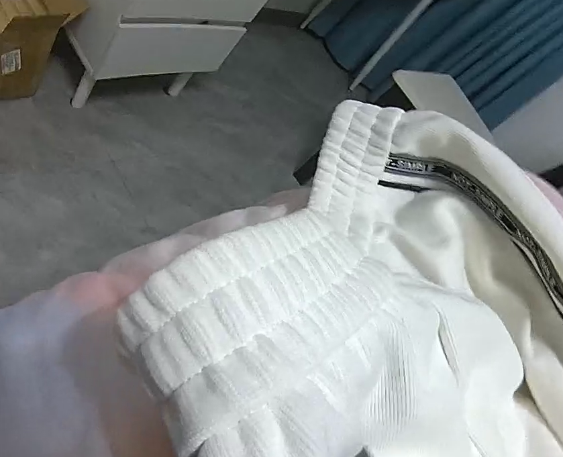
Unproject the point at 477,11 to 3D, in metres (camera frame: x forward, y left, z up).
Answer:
(1.673, -0.715, 0.865)

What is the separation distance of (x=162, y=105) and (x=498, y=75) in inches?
48.06

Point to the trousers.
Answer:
(468,301)

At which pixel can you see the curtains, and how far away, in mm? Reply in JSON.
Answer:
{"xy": [513, 7], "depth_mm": 1619}

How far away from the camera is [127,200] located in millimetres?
1120

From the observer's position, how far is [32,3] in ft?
3.260

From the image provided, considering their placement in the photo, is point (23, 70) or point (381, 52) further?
point (381, 52)

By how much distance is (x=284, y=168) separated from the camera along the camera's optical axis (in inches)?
59.26

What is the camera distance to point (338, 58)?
2099mm

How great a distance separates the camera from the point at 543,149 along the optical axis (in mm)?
1728

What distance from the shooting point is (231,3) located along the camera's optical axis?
110.3 centimetres

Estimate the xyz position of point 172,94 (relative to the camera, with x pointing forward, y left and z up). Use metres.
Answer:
(1.398, 0.313, 0.398)

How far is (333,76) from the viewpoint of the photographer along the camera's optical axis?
202.8 centimetres

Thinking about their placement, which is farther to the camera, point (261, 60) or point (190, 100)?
point (261, 60)

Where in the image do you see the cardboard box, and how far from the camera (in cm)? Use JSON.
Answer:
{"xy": [8, 29], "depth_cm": 88.1}

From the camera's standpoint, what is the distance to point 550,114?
169.1cm

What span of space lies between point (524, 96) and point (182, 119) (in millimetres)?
1227

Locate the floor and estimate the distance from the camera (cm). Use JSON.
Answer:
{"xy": [44, 167], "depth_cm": 103.5}

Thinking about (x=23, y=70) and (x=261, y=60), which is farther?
(x=261, y=60)

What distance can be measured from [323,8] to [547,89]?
982mm

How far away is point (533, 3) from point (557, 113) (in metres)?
0.437
